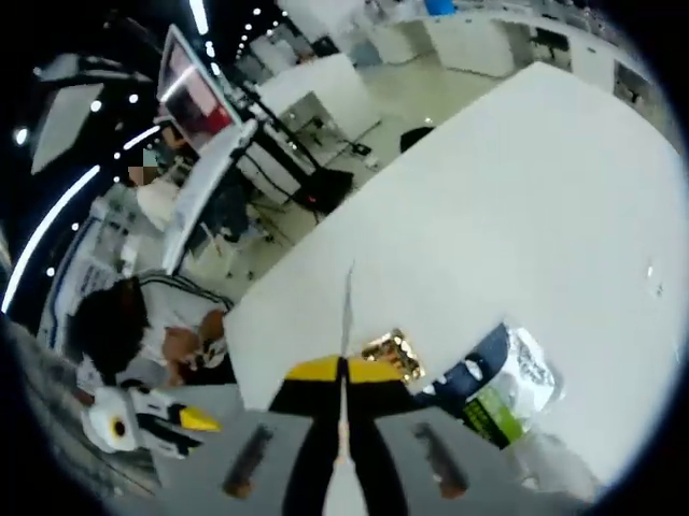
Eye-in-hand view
Looking through the camera, the spot at [379, 80] is about 232.3 cm away.
Between the spot at [413, 173] and the spot at [286, 118], the nearer to the camera turns out to be the spot at [413, 173].
The spot at [504, 318] lies at roughly 18.4 cm from the camera.
